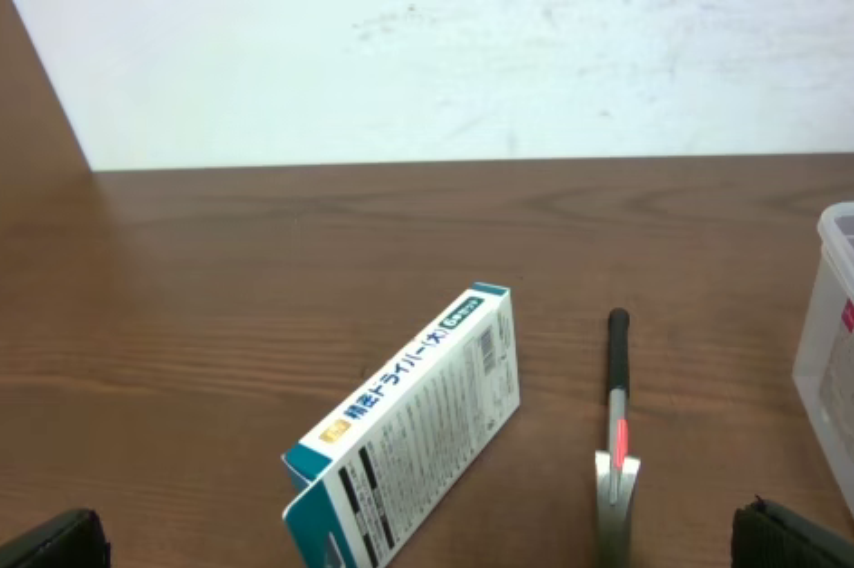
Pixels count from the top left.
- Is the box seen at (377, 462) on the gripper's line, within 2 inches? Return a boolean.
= False
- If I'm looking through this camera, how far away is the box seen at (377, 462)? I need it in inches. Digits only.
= 9.1
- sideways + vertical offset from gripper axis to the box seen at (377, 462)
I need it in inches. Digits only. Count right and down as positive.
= [-1.0, 3.0]
